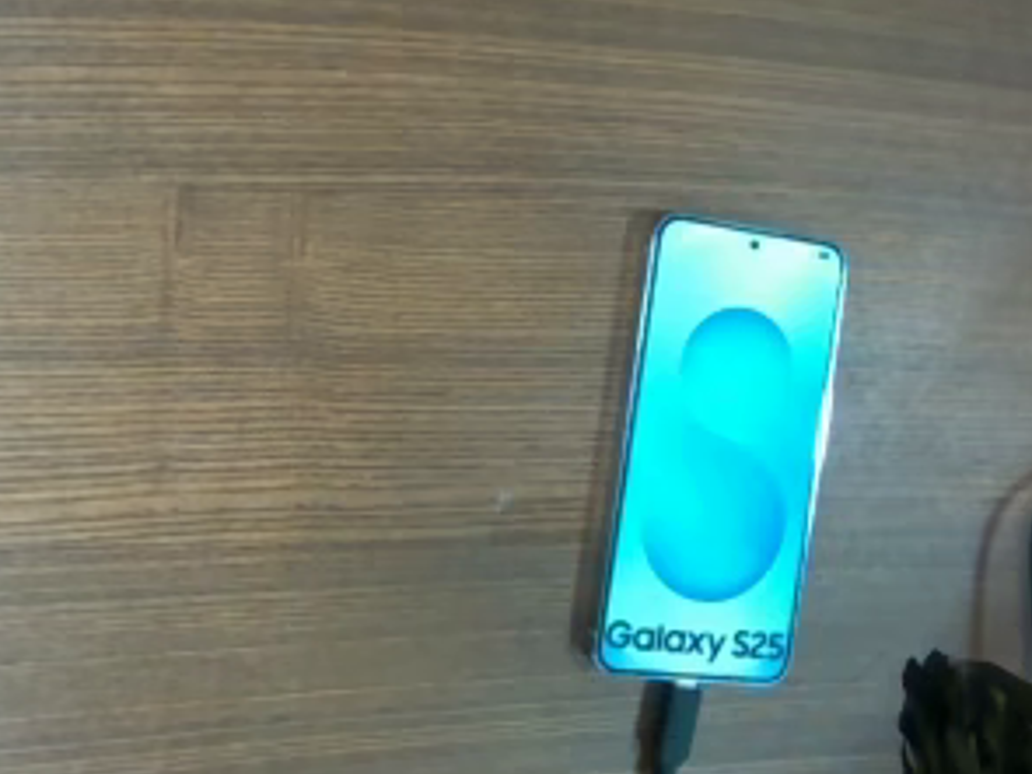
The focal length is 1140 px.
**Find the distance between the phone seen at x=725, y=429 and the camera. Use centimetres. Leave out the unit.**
36.4

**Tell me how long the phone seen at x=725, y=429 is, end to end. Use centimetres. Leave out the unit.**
14.3

